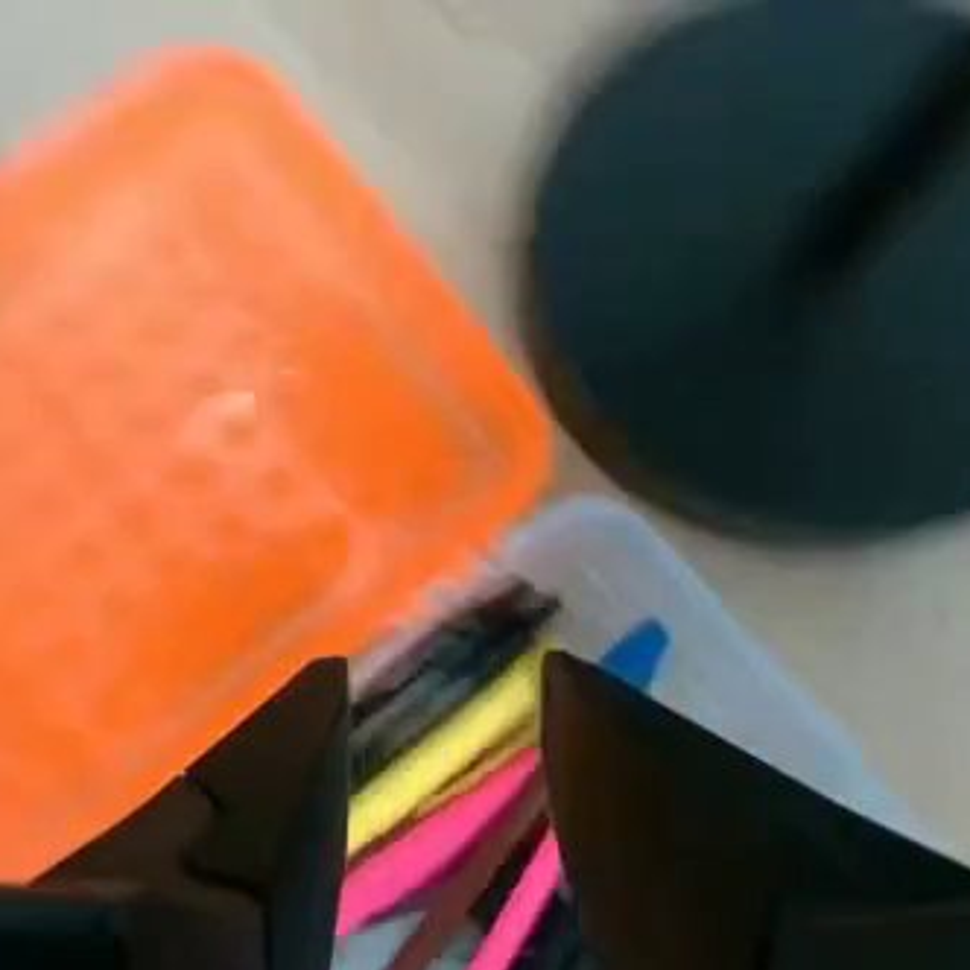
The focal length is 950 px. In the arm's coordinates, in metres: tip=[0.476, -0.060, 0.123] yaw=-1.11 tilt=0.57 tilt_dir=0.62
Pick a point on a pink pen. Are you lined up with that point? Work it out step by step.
Pink pen: at (401, 866)
Where the gripper would land: (447, 706)
Gap right in the picture ≈ -0.011 m
Gap up in the picture ≈ -0.033 m
Picture right, in the arm's axes = (cos(yaw), sin(yaw)) = (cos(-1.11), sin(-1.11)) = (0.445, -0.896)
Picture up, in the arm's axes = (-sin(yaw), cos(yaw)) = (0.896, 0.445)
Move = gap right · picture right + gap up · picture up = -0.011 · (0.445, -0.896) + (-0.033) · (0.896, 0.445) = (-0.034, -0.005) m
New position = tip + move = (0.476, -0.060) + (-0.034, -0.005) = (0.442, -0.065) m
Distance to move = √((-0.034)² + (-0.005)²) = 0.034 m
Lined up (within 0.02 m)? 0.034 ≥ 0.02, so no
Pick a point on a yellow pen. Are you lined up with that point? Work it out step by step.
Yellow pen: at (501, 711)
Where the gripper would land: (447, 706)
Gap right in the picture ≈ 0.011 m
Gap up in the picture ≈ -0.001 m
Picture right, in the arm's axes = (cos(yaw), sin(yaw)) = (cos(-1.11), sin(-1.11)) = (0.445, -0.896)
Picture up, in the arm's axes = (-sin(yaw), cos(yaw)) = (0.896, 0.445)
Move = gap right · picture right + gap up · picture up = 0.011 · (0.445, -0.896) + (-0.001) · (0.896, 0.445) = (0.004, -0.010) m
New position = tip + move = (0.476, -0.060) + (0.004, -0.010) = (0.480, -0.070) m
Distance to move = √(0.004² + (-0.010)²) = 0.011 m
Lined up (within 0.02 m)? 0.011 < 0.02, so yes
